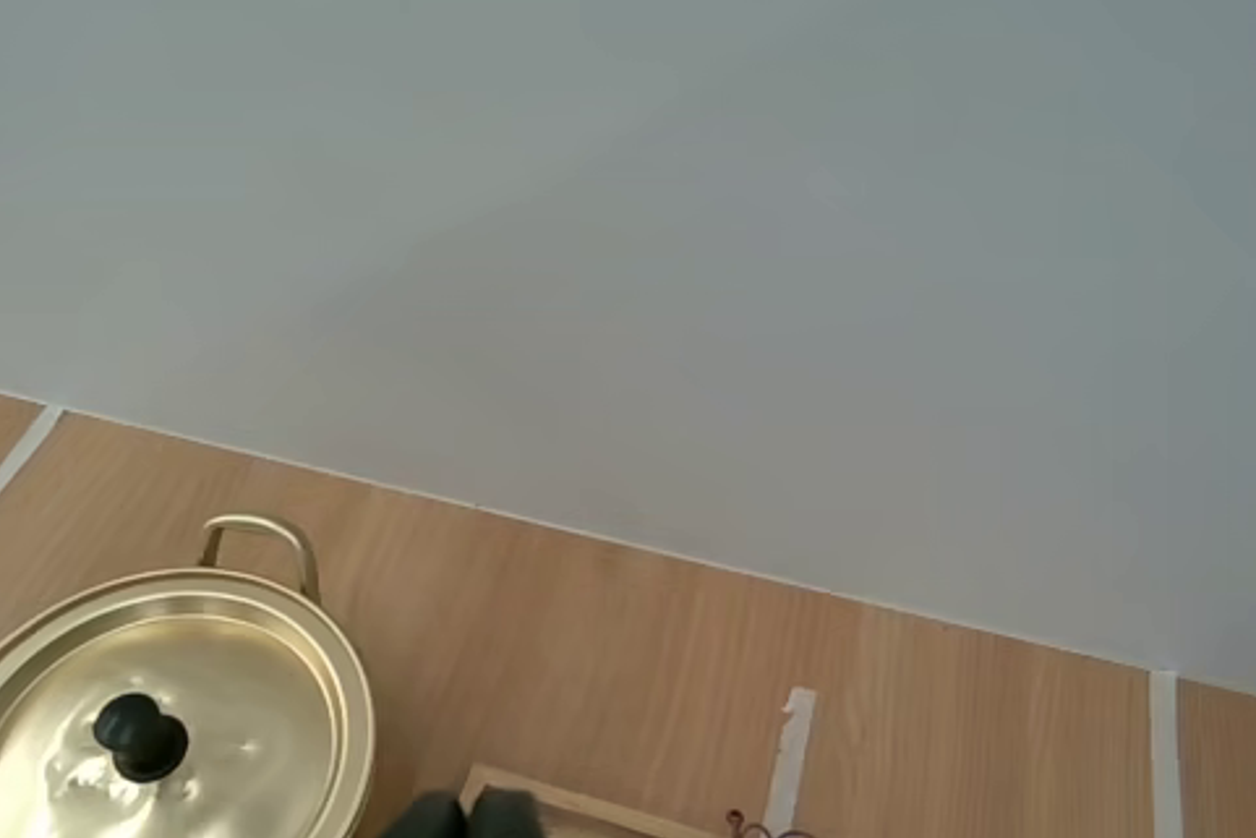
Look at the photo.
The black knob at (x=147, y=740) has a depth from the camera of 36 centimeters.
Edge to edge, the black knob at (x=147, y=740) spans 2 centimeters.
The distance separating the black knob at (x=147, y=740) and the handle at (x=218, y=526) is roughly 11 centimeters.
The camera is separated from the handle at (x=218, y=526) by 43 centimeters.
